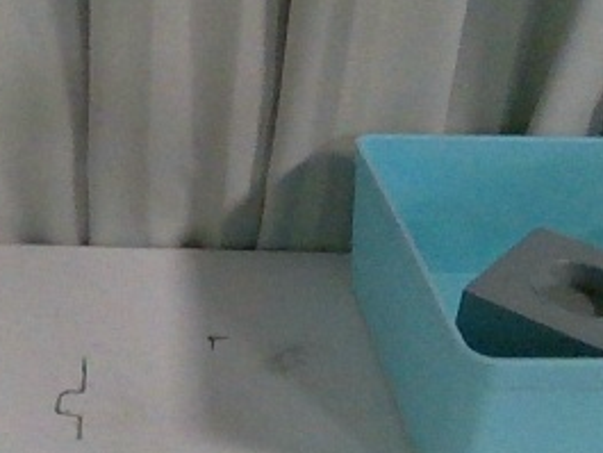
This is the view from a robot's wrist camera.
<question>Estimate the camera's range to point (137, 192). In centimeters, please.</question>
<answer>61.7 centimeters.</answer>
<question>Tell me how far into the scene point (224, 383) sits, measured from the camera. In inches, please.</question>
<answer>20.6 inches.</answer>
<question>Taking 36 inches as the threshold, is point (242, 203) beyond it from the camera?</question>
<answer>Nope.</answer>
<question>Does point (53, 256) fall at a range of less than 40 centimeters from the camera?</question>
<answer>Nope.</answer>
